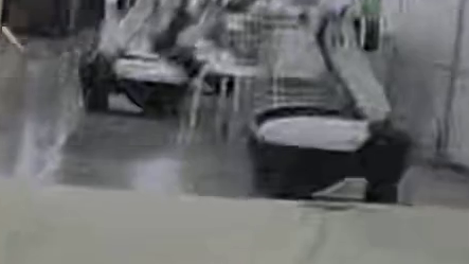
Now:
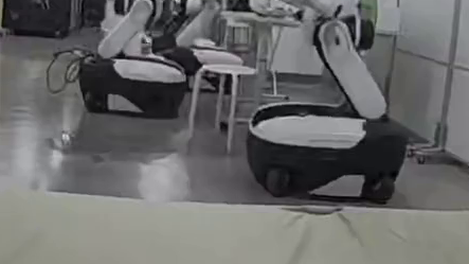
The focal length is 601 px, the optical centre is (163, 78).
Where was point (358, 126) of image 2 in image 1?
[362, 128]
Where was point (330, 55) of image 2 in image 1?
[335, 56]
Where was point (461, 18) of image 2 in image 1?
[464, 22]
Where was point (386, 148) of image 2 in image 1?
[390, 152]
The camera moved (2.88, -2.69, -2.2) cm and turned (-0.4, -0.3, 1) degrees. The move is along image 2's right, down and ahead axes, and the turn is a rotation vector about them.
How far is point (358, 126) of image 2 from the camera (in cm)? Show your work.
Match in image 1: (362, 128)
Lens distortion: too large to triangulate
Depth ≈ 252.4 cm
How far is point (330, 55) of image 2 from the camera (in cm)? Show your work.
Match in image 1: (335, 56)
Lens distortion: too large to triangulate
Depth ≈ 259.4 cm
